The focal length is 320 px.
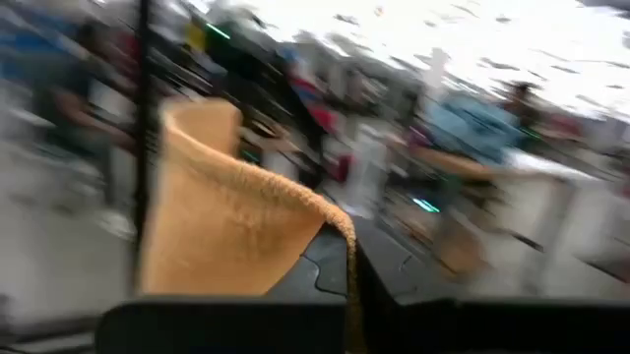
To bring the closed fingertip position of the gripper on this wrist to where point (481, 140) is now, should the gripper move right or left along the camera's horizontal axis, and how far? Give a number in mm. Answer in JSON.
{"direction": "right", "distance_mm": 968}

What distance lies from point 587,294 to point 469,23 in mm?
3080

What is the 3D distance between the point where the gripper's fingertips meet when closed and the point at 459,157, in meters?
1.94

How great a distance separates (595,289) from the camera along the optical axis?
8.838 ft

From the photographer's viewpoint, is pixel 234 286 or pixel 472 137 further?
pixel 472 137

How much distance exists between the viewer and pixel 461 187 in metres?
1.74

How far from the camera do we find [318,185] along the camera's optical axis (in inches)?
28.31

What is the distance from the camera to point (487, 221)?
2454 mm

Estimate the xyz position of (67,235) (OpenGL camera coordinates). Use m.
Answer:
(-1.606, -0.389, -2.060)

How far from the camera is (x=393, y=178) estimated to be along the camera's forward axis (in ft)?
7.54

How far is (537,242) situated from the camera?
2430 millimetres

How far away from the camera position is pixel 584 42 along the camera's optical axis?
11.760ft

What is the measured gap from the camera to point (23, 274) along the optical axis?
1.67 meters

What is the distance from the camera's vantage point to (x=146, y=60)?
0.49 metres

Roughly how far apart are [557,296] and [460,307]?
3283 mm

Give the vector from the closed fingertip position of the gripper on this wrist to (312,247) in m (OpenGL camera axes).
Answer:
(-0.011, 0.001, 0.032)

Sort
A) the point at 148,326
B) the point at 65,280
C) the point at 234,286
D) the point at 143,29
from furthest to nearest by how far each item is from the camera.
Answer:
the point at 65,280
the point at 143,29
the point at 234,286
the point at 148,326

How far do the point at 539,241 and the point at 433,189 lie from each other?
36.92 inches

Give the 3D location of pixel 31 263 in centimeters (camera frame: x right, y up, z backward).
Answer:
(-158.3, -48.9, -177.0)

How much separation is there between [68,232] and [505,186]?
130.53 inches

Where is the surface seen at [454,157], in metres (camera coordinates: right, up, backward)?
(0.809, 0.105, -1.831)

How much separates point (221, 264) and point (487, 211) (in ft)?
9.73

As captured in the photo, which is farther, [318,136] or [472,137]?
[472,137]

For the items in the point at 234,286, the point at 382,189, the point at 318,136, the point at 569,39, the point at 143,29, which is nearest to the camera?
the point at 234,286

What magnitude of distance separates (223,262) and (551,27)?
4.78 meters

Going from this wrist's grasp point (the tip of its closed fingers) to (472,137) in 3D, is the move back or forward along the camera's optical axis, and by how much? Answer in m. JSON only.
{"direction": "forward", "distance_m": 1.740}
